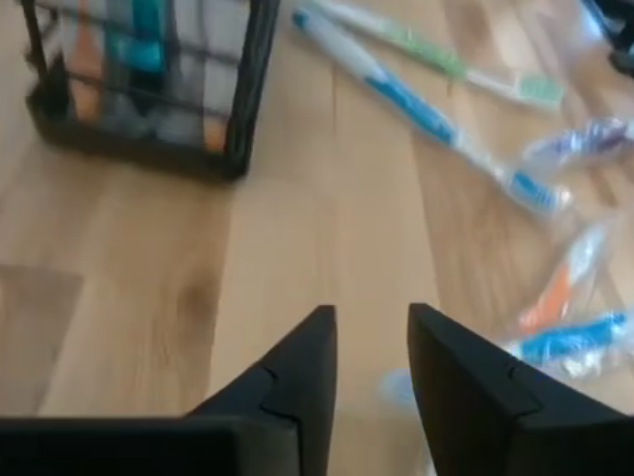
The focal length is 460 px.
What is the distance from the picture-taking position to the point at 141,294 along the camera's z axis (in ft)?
0.504

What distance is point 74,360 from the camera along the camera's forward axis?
0.136 m

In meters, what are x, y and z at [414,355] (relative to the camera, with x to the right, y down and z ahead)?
(0.021, 0.025, 0.097)

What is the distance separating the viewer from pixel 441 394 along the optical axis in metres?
0.082

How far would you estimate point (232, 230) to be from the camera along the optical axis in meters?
0.178

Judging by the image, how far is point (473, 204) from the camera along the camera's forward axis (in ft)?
0.743

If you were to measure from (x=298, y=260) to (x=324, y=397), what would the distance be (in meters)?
0.105

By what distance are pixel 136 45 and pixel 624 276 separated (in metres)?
0.246

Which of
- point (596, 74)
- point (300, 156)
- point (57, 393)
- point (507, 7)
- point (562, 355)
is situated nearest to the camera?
point (57, 393)

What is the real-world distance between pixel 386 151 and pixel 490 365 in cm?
17.2

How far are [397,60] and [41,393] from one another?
25.6 centimetres

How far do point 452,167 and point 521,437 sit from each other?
0.656ft

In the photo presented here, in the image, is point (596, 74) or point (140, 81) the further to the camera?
point (596, 74)

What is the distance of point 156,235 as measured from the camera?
0.168 m

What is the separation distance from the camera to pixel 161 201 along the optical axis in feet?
0.581

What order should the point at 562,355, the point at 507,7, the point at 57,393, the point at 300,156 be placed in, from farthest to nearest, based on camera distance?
the point at 507,7
the point at 300,156
the point at 562,355
the point at 57,393

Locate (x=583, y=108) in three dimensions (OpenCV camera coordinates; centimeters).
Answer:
(19.3, -9.4, 32.2)

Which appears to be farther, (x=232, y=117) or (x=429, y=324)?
(x=232, y=117)

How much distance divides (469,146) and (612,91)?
200 millimetres

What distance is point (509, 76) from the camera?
0.317m

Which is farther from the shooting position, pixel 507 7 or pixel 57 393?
pixel 507 7

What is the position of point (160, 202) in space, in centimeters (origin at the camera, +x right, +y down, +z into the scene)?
(-6.0, -1.3, 17.6)

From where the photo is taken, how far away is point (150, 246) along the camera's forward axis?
16.5cm
